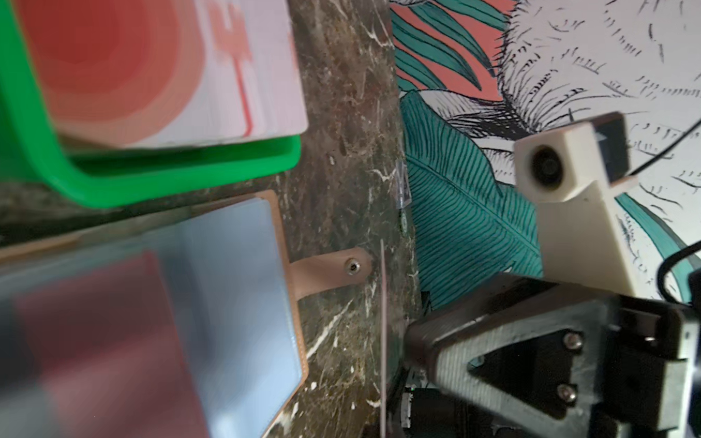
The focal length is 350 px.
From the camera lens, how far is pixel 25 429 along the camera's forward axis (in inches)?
3.23

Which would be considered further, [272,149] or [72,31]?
[272,149]

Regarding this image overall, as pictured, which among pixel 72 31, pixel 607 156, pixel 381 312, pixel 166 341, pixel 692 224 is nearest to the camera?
pixel 72 31

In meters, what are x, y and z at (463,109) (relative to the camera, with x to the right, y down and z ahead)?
(0.195, -0.174, 0.595)

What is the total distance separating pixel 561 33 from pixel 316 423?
614mm

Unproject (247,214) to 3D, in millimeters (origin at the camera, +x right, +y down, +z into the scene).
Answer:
(-45, -1, 161)

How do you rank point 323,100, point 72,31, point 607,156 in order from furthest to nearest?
point 323,100, point 607,156, point 72,31

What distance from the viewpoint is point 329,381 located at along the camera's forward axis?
0.770 feet

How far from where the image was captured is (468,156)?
0.60 m

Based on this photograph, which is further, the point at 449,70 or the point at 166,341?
the point at 449,70

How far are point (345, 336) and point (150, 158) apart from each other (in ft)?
0.68

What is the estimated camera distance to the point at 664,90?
48.7 cm

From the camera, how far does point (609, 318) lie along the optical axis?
4.87 inches

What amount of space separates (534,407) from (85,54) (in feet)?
0.54

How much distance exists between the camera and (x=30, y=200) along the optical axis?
0.10 meters

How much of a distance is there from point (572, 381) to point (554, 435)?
0.02 metres

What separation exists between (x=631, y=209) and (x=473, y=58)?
341 mm

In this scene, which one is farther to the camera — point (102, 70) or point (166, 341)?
point (166, 341)

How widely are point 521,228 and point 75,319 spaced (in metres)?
0.61

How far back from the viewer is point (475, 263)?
0.61 metres

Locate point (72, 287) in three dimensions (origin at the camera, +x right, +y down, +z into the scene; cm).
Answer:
(-7.0, 1.7, 9.4)

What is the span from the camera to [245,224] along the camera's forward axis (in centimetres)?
15.9

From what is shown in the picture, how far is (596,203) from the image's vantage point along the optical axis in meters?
0.14
